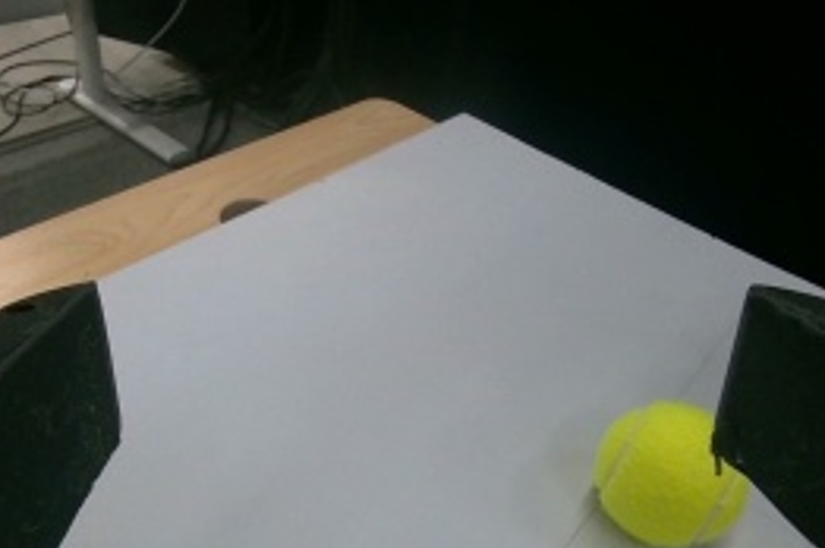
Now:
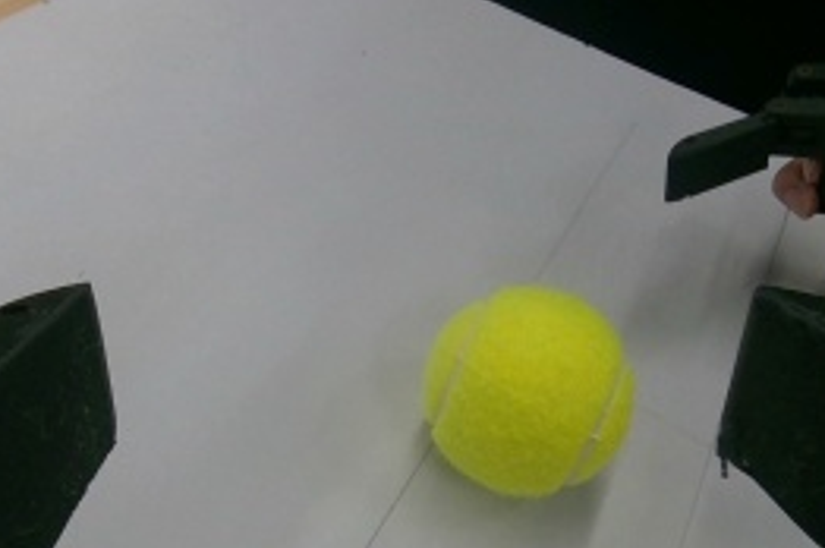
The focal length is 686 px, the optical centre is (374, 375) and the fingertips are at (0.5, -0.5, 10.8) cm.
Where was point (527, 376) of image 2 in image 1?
[675, 456]
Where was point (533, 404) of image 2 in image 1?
[679, 474]
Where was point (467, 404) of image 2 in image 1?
[632, 471]
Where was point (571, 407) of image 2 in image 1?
[705, 480]
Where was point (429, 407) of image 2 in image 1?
[601, 475]
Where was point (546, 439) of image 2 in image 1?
[686, 499]
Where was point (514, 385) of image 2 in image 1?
[667, 461]
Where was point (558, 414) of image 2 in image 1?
[696, 482]
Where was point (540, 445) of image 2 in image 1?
[682, 503]
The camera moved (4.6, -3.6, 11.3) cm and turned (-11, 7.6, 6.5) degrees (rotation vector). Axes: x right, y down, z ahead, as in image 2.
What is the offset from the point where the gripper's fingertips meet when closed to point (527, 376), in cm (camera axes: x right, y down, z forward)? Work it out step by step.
Same point in image 1: (675, 456)
Lens distortion: small
With the camera's turn undone = (675, 456) rotated by (11, -7.6, -6.5) degrees = (571, 295)
Parallax in y = 295 - 376 = -81 px
Pixels from centre = 295 - 375 = -80 px
Depth = (focal length × move down - pixels from centre × move ahead) / parallax = (686 × (-3.6) - (-80) × 11.3) / (-81) = (-2469.6 - (-904)) / (-81) = -1565.6 / (-81) = 19.3 cm
Right of the camera = (x - centre x) × depth / focal length = (527 - 374) × 19.3 / 686 = 4.3 cm
Down from the camera = (y - centre y) × depth / focal length = (376 - 375) × 19.3 / 686 = 0.0 cm
From the fingertips = (right, down, depth) - fingertips = (4.3, 0.0, 19.3) - (0.5, -0.5, 10.8) = (3.8, 0.5, 8.5) cm
Would the fingertips close on that exact spot? no
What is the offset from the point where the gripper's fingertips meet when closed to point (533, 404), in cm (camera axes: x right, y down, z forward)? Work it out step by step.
Same point in image 1: (679, 474)
Lens distortion: small
With the camera's turn undone = (679, 474) rotated by (11, -7.6, -6.5) degrees = (576, 312)
Parallax in y = 312 - 404 = -92 px
Pixels from centre = 312 - 375 = -63 px
Depth = (focal length × move down - pixels from centre × move ahead) / parallax = (686 × (-3.6) - (-63) × 11.3) / (-92) = (-2469.6 - (-711.9)) / (-92) = -1757.7 / (-92) = 19.1 cm
Right of the camera = (x - centre x) × depth / focal length = (533 - 374) × 19.1 / 686 = 4.4 cm
Down from the camera = (y - centre y) × depth / focal length = (404 - 375) × 19.1 / 686 = 0.8 cm
From the fingertips = (right, down, depth) - fingertips = (4.4, 0.8, 19.1) - (0.5, -0.5, 10.8) = (3.9, 1.3, 8.3) cm
Would the fingertips close on that exact spot? no
